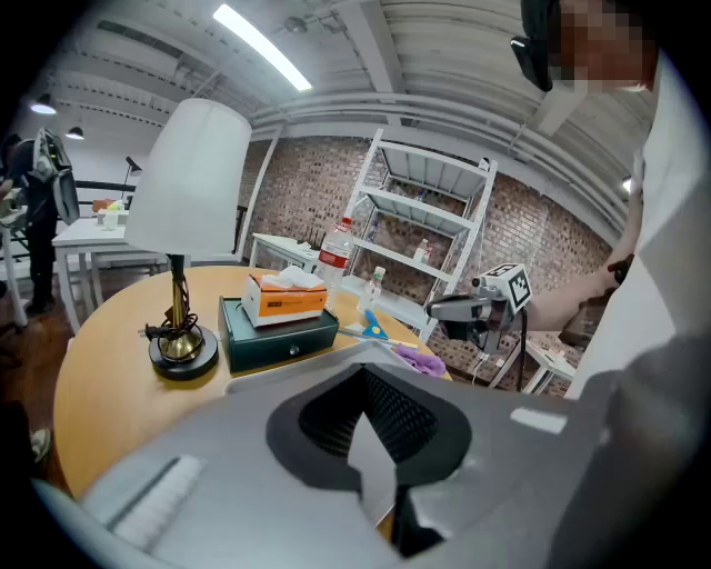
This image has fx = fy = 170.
viewer distance to the purple cloth (centimeters)	41.9
camera range to the spot at (207, 320) (centimeters)	30.7
depth reading for the spot at (399, 291) (centimeters)	181.0
pixel of the tissue box	(286, 297)
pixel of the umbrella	no umbrella visible
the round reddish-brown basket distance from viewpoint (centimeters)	round reddish-brown basket not found
